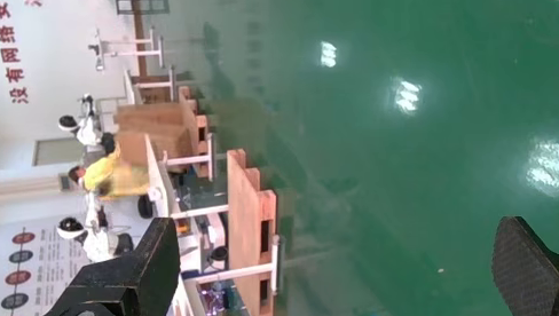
the surface at (470, 239) distance from viewpoint: 17.8 inches.
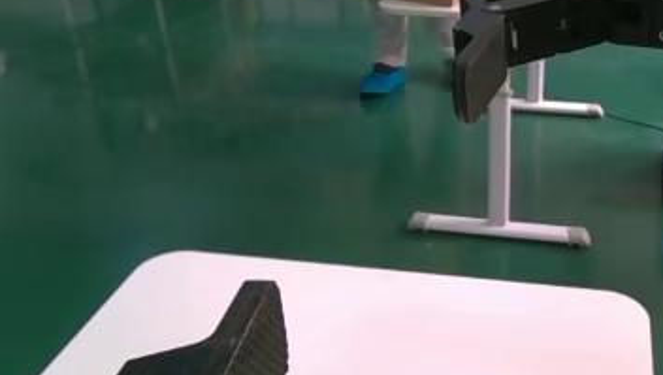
the surface at (353, 70) distance from viewpoint: 166.1 inches.
